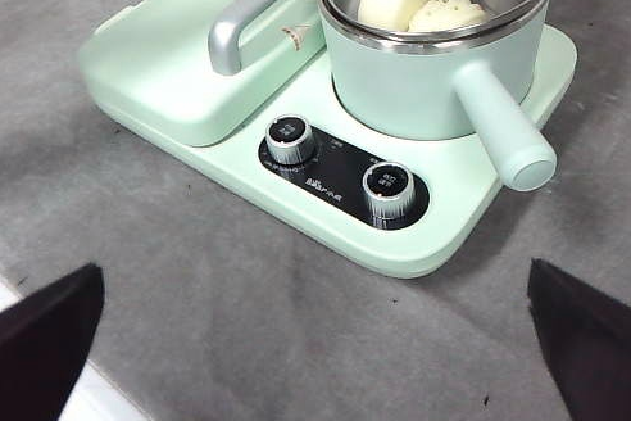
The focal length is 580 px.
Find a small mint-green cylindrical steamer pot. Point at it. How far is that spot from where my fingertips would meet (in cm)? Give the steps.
Where the fingertips would meet: at (320, 281), depth ≈ 12.3 cm
Small mint-green cylindrical steamer pot: at (446, 85), depth ≈ 36.5 cm
Forward = object depth - fingertip depth = 36.5 - 12.3 = 24.2 cm
Right of the fingertips ≈ 8.2 cm
Down from the fingertips ≈ -6.5 cm
Total distance = √(forward² + right² + down²) = √(24.2² + 8.2² + (-6.5)²) = 26.4 cm
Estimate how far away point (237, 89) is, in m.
0.434
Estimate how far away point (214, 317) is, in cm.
40.1
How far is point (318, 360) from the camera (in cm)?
37.1
